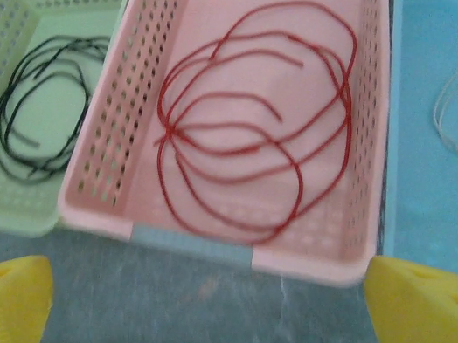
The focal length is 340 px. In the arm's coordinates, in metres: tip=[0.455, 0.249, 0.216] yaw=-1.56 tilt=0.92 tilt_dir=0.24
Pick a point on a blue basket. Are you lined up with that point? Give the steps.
Blue basket: at (434, 194)
Spot straight below the gripper: (281, 290)
Offset right in the picture ≈ 0.121 m
Offset up in the picture ≈ 0.065 m
Picture right, in the arm's axes = (cos(yaw), sin(yaw)) = (cos(-1.56), sin(-1.56)) = (0.011, -1.000)
Picture up, in the arm's axes = (-sin(yaw), cos(yaw)) = (1.000, 0.011)
Move = offset right * picture right + offset up * picture up = 0.121 * (0.011, -1.000) + 0.065 * (1.000, 0.011) = (0.066, -0.120) m
Goal = tip + move = (0.455, 0.249) + (0.066, -0.120) = (0.521, 0.129) m
Distance to move = sqrt(0.066^2 + (-0.120)^2) = 0.137 m
Lined up (within 0.02 m)? 0.137 >= 0.02, so no
